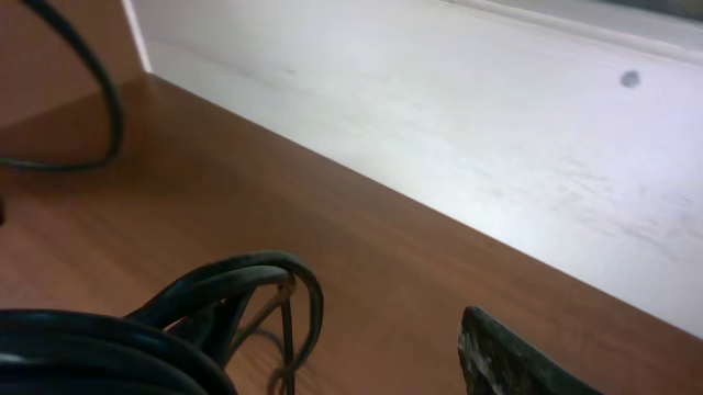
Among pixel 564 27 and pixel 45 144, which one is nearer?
pixel 564 27

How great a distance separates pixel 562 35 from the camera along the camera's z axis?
0.428 m

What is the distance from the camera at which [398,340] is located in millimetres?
507

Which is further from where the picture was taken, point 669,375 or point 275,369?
point 669,375

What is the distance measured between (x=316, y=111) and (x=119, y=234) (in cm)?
42.1

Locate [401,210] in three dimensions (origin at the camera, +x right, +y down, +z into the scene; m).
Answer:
(0.102, 0.027, 0.692)

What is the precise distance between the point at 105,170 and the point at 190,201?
202mm

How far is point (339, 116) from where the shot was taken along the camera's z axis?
0.703m

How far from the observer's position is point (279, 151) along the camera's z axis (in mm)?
791

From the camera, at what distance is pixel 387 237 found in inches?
25.23

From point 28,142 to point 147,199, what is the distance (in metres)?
0.336

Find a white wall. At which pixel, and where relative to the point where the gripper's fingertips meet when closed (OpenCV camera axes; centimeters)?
[441, 99], offset (14.6, -18.8, 46.9)

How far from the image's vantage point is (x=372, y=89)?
62.5 centimetres

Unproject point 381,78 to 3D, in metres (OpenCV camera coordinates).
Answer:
(0.056, -0.198, 0.602)

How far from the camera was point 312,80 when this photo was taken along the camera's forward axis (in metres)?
0.690

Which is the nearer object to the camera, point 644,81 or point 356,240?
point 644,81

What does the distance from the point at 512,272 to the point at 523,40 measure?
36.9 cm

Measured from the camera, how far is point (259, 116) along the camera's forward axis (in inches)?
33.13
